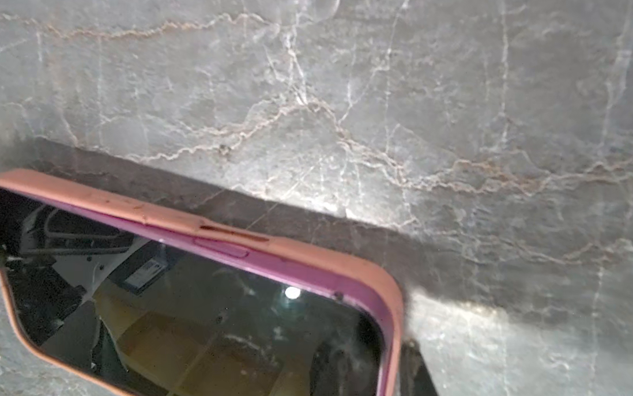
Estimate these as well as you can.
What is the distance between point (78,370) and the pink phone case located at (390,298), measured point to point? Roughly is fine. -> 13 centimeters
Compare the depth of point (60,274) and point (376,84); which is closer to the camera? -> point (376,84)
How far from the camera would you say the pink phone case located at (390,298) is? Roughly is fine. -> 11 centimeters
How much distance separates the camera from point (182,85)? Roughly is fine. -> 12 centimeters
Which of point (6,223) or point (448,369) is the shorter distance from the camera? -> point (448,369)
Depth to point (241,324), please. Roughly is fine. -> 13 centimeters
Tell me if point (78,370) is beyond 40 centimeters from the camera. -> nope
